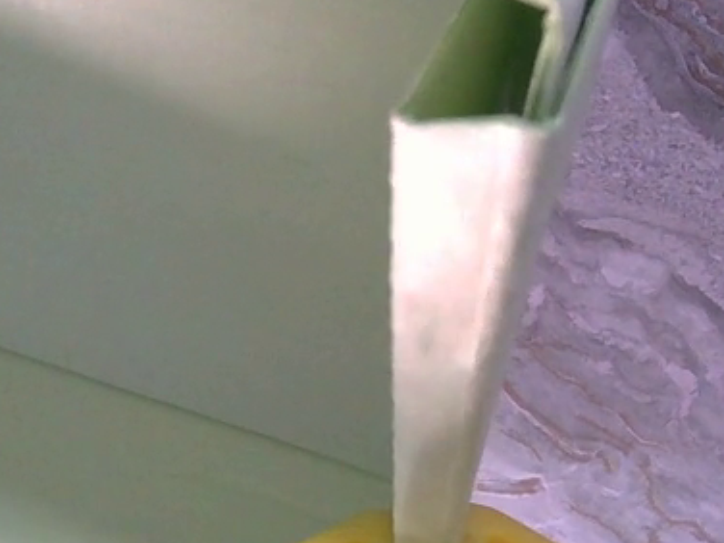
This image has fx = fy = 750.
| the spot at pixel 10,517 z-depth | 0.129 m |
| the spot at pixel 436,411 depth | 0.055 m |
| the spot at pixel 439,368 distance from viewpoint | 0.052 m |
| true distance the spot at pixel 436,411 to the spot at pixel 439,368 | 0.004 m |
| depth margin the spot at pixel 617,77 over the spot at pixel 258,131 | 0.198 m |
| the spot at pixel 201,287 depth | 0.118 m |
